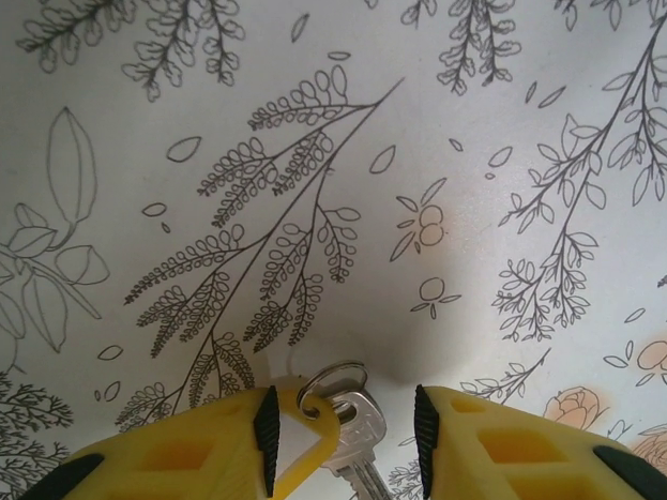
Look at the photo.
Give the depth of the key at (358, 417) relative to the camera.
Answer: Around 10.2 centimetres
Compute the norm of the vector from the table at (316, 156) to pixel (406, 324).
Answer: Around 4.3 centimetres
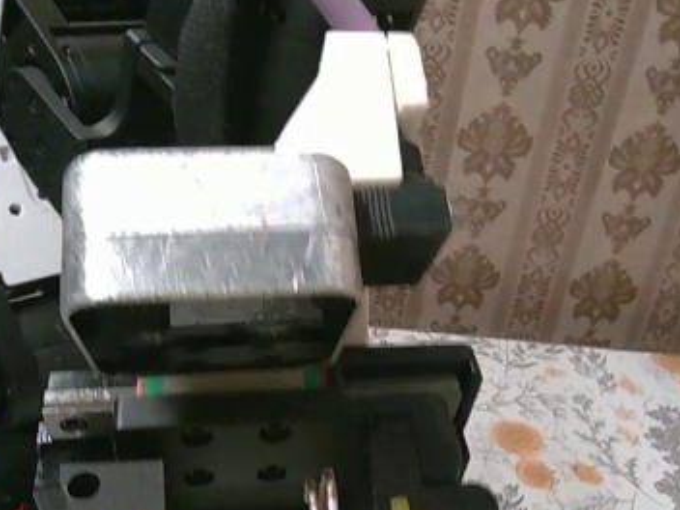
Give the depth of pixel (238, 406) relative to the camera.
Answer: Around 15.4 centimetres
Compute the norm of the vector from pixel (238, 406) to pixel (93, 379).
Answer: Around 3.7 centimetres
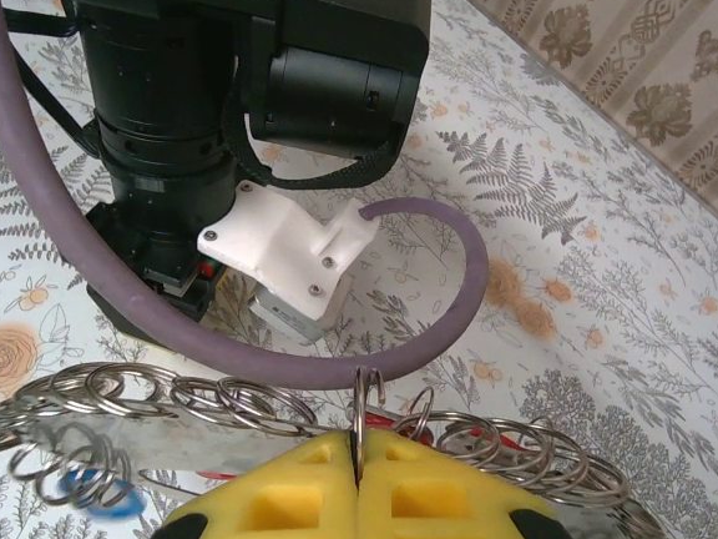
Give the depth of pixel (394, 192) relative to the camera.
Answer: Around 41.5 centimetres
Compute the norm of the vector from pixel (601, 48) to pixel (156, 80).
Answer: Around 55.1 centimetres
